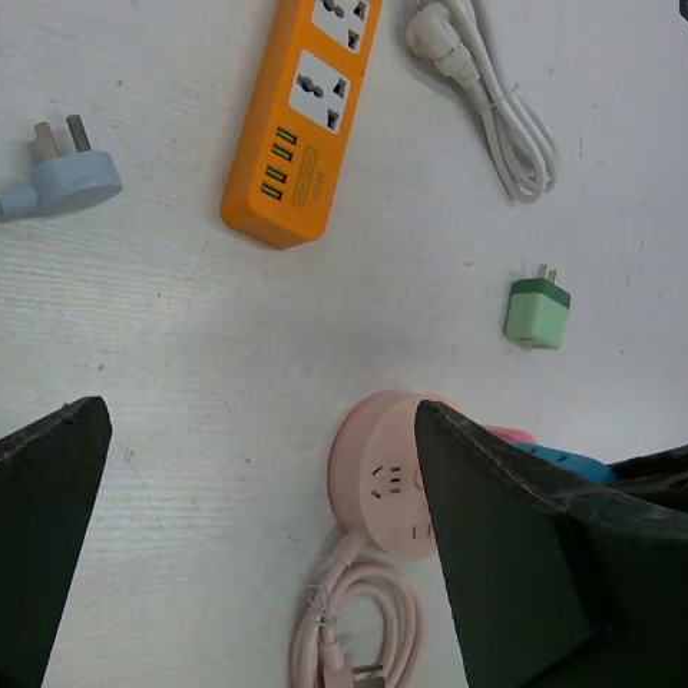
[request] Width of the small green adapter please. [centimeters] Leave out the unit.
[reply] 4.6
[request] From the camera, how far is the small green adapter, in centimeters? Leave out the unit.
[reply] 40.8
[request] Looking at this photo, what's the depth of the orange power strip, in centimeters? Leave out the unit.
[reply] 29.1
